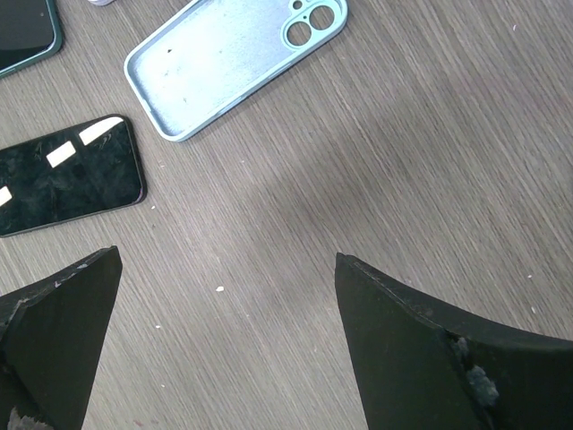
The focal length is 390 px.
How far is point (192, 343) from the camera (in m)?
0.303
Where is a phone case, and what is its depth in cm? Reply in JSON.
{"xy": [221, 48], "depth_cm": 27.3}
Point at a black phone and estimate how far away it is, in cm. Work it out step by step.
Pixel: (65, 176)
Edges: (49, 135), (71, 220)
Span in pixels = sqrt((71 - 49)^2 + (220 - 135)^2) = 88 px
Real span: about 7.0 cm
Depth = focal length * real span / span in pixels = 390 * 7.0 / 88 = 31.0 cm
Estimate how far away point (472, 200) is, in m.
0.247
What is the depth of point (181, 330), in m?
0.304
